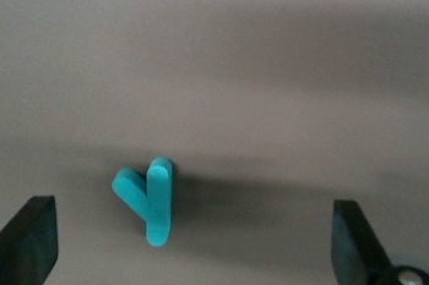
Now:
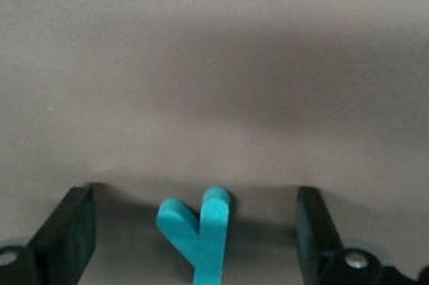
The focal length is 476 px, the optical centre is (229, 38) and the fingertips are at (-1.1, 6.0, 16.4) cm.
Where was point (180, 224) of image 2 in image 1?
[132, 189]
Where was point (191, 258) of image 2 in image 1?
[143, 215]
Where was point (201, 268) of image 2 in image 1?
[152, 222]
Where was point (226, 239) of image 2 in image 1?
[171, 195]
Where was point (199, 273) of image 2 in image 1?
[150, 226]
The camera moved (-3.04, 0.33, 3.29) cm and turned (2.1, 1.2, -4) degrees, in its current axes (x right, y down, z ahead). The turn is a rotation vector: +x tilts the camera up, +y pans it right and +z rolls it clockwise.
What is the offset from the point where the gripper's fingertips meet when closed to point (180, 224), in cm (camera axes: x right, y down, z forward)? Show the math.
Match in image 1: (132, 189)
Lens distortion: small
Corrected for the turn = (132, 189) rotated by (-2.1, -1.2, 4) degrees = (109, 202)
Shift in x = 109 - 180 = -71 px
Pixels from centre = 109 - 229 = -120 px
Depth = (focal length * move right - pixels from centre * move ahead) / shift = (476 * (-3.04) - (-120) * 3.29) / (-71) = (-1447.04 - (-394.8)) / (-71) = -1052.24 / (-71) = 14.8 cm
Right of the camera = (x - centre x) * depth / focal length = (180 - 229) * 14.8 / 476 = -1.5 cm
Down from the camera = (y - centre y) * depth / focal length = (224 - 38) * 14.8 / 476 = 5.8 cm
From the fingertips = (right, down, depth) - fingertips = (-1.5, 5.8, 14.8) - (-1.1, 6.0, 16.4) = (-0.4, -0.2, -1.6) cm
Between the fingers? yes
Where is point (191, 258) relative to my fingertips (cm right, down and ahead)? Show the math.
Match in image 1: (143, 215)
Lens distortion: small
Corrected for the turn = (143, 215) rotated by (-2.1, -1.2, 4) degrees = (118, 229)
Shift in x = 118 - 191 = -73 px
Pixels from centre = 118 - 229 = -111 px
Depth = (focal length * move right - pixels from centre * move ahead) / shift = (476 * (-3.04) - (-111) * 3.29) / (-73) = (-1447.04 - (-365.19)) / (-73) = -1081.85 / (-73) = 14.8 cm
Right of the camera = (x - centre x) * depth / focal length = (191 - 229) * 14.8 / 476 = -1.2 cm
Down from the camera = (y - centre y) * depth / focal length = (258 - 38) * 14.8 / 476 = 6.8 cm
From the fingertips = (right, down, depth) - fingertips = (-1.2, 6.8, 14.8) - (-1.1, 6.0, 16.4) = (-0.1, 0.8, -1.6) cm
Between the fingers? yes
